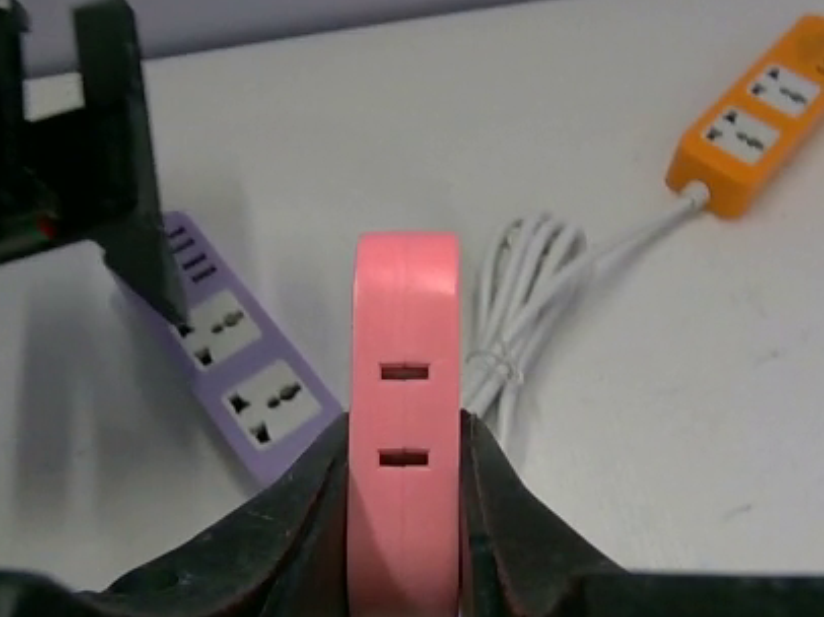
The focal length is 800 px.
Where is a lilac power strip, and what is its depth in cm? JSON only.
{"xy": [256, 386], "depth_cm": 35.8}
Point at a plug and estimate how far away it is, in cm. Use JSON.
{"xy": [749, 132], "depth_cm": 44.4}
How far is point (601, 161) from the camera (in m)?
0.47
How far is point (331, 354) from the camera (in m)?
0.40
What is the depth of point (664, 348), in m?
0.41
